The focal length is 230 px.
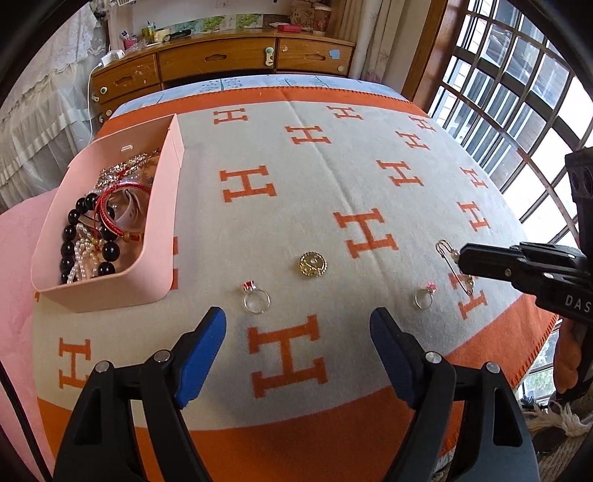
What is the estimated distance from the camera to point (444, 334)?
143 millimetres

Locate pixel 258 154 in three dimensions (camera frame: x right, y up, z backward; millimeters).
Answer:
(-39, 102, -221)

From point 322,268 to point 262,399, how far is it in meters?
0.097

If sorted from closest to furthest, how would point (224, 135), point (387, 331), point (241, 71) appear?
point (387, 331), point (224, 135), point (241, 71)

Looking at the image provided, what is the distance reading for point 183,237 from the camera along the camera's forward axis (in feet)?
0.534

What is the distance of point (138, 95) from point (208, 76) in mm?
335

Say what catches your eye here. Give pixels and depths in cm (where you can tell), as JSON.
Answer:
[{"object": "wooden dresser", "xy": [222, 63], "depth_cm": 66.1}, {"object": "pink box", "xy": [156, 237], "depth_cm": 12.3}, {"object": "pink sheet", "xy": [19, 260]}, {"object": "gold round brooch", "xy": [313, 264], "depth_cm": 16.0}, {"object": "blanket", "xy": [334, 185], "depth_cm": 20.7}, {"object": "red stone", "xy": [256, 299], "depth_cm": 14.6}]

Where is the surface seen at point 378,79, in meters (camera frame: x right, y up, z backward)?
(0.386, 0.796, -0.782)

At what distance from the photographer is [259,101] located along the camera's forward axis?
0.296 m

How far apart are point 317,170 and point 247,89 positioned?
0.256 metres

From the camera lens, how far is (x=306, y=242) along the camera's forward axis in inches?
6.77

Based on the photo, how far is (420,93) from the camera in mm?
644

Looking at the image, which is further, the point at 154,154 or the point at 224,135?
the point at 224,135

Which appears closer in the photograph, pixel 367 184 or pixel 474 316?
pixel 474 316

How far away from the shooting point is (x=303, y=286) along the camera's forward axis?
15.4cm

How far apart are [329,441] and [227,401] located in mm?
67

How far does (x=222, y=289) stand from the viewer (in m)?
0.146

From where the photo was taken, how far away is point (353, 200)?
0.200 m
